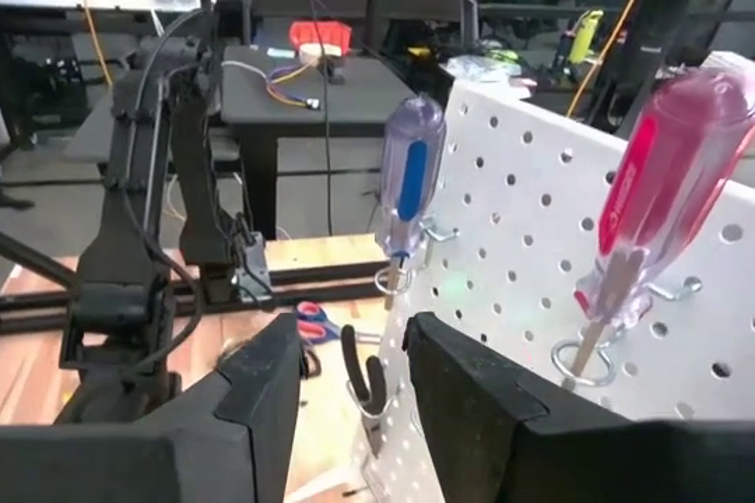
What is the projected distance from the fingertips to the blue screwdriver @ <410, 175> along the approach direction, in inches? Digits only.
5.0
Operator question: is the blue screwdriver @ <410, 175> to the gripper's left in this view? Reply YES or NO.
NO
